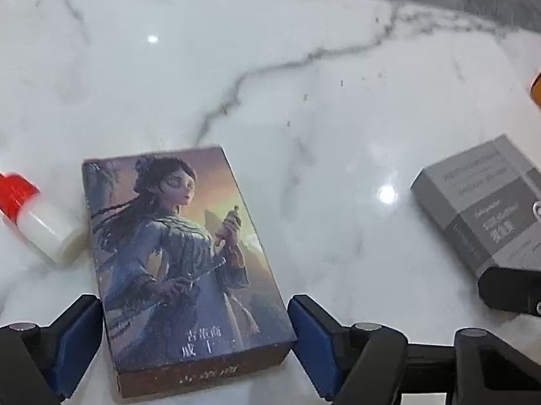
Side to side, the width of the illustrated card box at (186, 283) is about 54 mm.
